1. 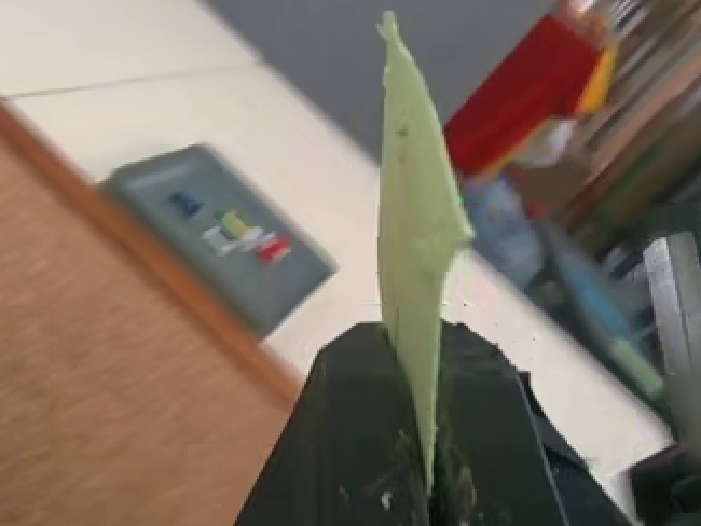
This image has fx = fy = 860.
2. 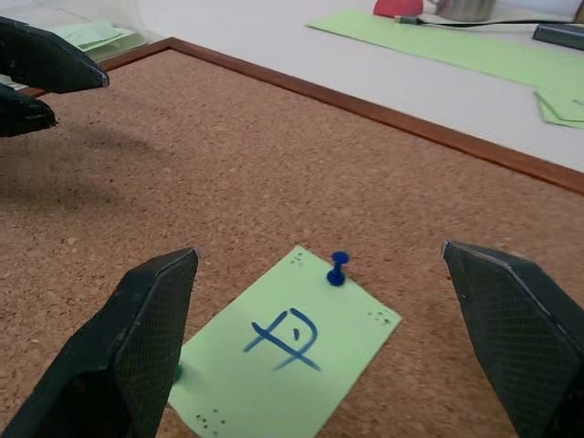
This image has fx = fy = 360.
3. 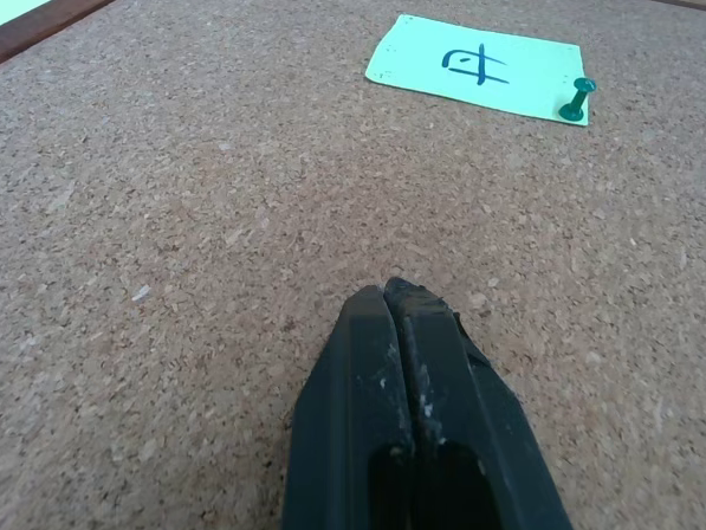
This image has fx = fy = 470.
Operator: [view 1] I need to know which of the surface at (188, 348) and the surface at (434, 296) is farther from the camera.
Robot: The surface at (188, 348)
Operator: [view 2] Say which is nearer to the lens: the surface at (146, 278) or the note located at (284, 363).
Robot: The surface at (146, 278)
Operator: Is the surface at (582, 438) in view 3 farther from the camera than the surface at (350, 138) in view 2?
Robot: No
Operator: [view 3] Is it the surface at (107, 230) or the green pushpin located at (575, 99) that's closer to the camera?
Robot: The surface at (107, 230)
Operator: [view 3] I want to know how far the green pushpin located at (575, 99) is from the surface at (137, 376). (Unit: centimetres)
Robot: 14.9 centimeters
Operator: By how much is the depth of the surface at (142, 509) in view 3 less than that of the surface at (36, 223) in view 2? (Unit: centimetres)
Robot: 9.0 centimeters
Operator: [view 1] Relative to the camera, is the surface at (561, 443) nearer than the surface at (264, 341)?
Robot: Yes
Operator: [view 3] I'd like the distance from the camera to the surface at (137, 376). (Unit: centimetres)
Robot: 9.4 centimeters
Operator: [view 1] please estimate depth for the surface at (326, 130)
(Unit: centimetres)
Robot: 59.1 centimeters
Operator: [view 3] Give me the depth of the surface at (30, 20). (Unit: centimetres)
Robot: 17.7 centimeters
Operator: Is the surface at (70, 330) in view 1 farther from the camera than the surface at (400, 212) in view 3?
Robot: Yes
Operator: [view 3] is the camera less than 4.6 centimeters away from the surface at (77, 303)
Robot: No
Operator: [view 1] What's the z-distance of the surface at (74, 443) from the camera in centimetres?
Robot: 20.6 centimeters
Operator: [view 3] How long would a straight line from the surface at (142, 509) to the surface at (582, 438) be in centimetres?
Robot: 8.2 centimeters
